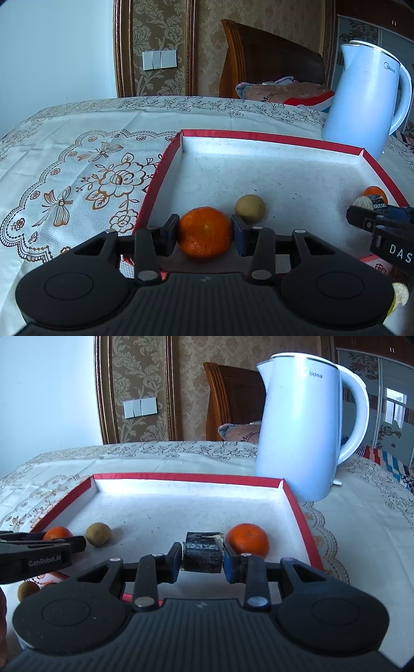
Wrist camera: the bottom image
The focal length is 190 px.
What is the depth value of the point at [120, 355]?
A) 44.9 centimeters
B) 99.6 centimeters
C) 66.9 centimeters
C
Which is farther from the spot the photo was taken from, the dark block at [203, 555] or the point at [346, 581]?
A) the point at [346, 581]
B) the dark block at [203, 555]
A
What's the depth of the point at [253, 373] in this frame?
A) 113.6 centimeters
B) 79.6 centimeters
A
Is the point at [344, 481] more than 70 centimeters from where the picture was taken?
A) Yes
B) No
B
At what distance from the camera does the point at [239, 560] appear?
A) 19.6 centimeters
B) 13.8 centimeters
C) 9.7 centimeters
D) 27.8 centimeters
C
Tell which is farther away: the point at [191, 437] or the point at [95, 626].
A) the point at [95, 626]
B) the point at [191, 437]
B
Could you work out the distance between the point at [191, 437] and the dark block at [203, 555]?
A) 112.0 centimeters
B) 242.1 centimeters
A
